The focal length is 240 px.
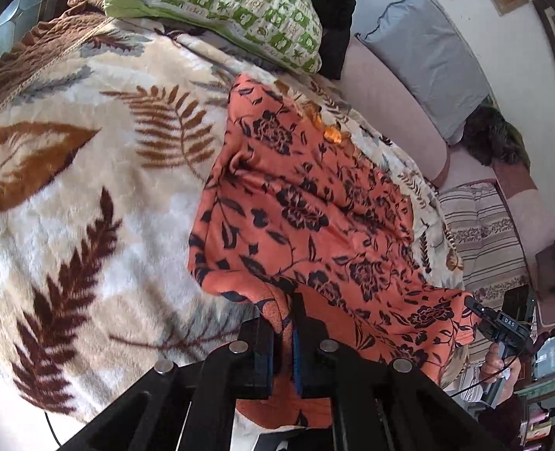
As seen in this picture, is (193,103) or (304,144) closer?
(193,103)

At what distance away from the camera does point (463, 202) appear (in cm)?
79.7

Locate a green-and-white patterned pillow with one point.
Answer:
(217, 12)

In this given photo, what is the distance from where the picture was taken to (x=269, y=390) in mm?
66

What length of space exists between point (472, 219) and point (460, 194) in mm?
125

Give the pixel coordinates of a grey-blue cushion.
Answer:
(428, 55)

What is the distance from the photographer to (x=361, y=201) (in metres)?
0.380

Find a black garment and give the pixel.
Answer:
(334, 21)

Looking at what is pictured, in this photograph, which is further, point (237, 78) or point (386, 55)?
point (386, 55)

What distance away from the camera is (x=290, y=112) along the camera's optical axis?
35.1 centimetres

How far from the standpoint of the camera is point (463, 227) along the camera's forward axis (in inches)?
30.09

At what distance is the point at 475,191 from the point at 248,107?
104.0 cm

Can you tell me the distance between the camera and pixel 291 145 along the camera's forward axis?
13.14 inches

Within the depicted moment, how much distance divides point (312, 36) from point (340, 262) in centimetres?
46.0

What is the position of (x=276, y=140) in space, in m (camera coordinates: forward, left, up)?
(0.317, 0.001, 0.117)

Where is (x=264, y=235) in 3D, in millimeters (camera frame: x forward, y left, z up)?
(238, 13, -10)

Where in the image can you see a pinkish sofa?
(392, 106)

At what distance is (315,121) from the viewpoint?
44.3cm

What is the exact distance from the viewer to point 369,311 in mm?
302

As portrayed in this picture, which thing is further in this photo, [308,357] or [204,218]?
[204,218]

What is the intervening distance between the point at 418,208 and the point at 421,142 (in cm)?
27.4
